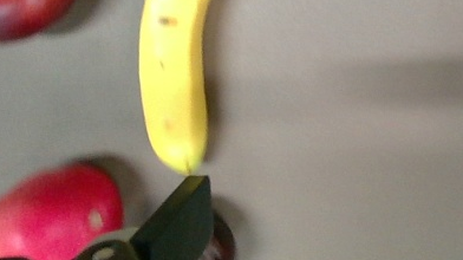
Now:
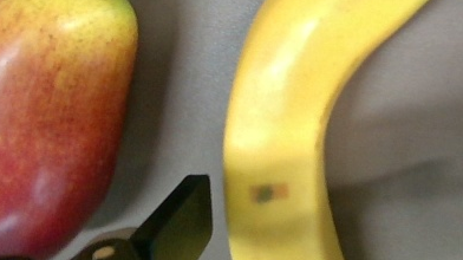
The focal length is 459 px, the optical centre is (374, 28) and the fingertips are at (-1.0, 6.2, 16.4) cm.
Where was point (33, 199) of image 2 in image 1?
out of view
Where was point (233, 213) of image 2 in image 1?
[144, 30]
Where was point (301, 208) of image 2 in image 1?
[183, 33]
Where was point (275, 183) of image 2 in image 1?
[170, 17]
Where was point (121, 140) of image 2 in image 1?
out of view
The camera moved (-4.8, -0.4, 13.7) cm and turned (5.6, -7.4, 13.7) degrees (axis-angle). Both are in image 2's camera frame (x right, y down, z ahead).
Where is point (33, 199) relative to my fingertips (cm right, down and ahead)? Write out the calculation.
Same point in image 1: out of view, so can't triangulate
Estimated depth ≈ 14.5 cm
Right of the camera = (x - centre x) · depth / focal length = (33 - 374) · 14.5 / 459 = -10.8 cm
Down from the camera = (y - centre y) · depth / focal length = (199 - 28) · 14.5 / 459 = 5.4 cm
From the fingertips = (right, down, depth) - fingertips = (-10.8, 5.4, 14.5) - (-1.0, 6.2, 16.4) = (-9.8, -0.8, -1.9) cm
Between the fingers? no
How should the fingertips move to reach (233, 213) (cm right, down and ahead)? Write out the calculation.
Same point in image 1: (144, 30)
Lens distortion: small
Without the rotation = (144, 30) rotated by (-5.6, 7.4, -13.7) degrees = (223, 119)
Shift in y = 119 - 213 = -94 px
Pixels from centre = 119 - 28 = 91 px
Depth = (focal length · move down - pixels from centre · move ahead) / shift = (459 · (-0.4) - 91 · 13.7) / (-94) = (-183.6 - 1246.7) / (-94) = -1430.3 / (-94) = 15.2 cm
Right of the camera = (x - centre x) · depth / focal length = (233 - 374) · 15.2 / 459 = -4.7 cm
Down from the camera = (y - centre y) · depth / focal length = (213 - 28) · 15.2 / 459 = 6.1 cm
From the fingertips = (right, down, depth) - fingertips = (-4.7, 6.1, 15.2) - (-1.0, 6.2, 16.4) = (-3.7, -0.1, -1.2) cm
Between the fingers? maybe
